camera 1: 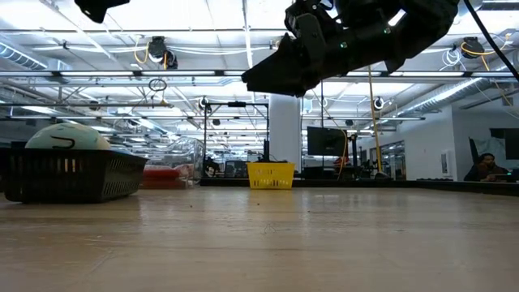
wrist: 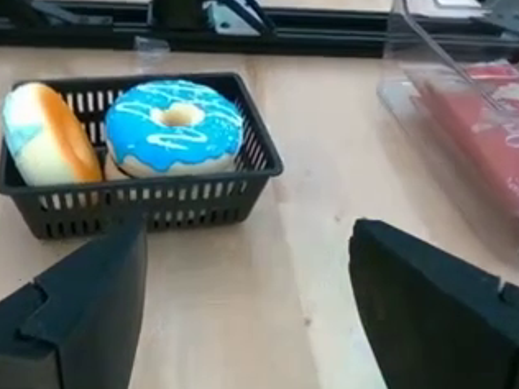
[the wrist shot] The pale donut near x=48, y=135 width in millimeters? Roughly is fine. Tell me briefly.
Close to 43 millimeters.
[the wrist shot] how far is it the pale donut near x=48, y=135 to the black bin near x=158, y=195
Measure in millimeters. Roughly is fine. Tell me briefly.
~69 millimeters
